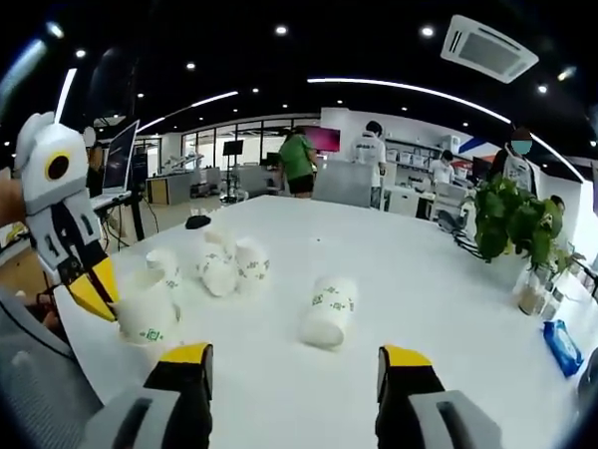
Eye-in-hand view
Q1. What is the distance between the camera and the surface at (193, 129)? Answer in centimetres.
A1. 535.2

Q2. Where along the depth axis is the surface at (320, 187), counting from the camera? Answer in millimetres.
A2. 1672

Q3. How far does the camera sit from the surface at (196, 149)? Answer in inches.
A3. 208.4

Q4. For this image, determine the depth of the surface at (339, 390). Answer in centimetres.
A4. 17.4

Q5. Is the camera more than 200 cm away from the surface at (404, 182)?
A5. Yes.

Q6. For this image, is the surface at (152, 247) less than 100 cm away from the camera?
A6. Yes.

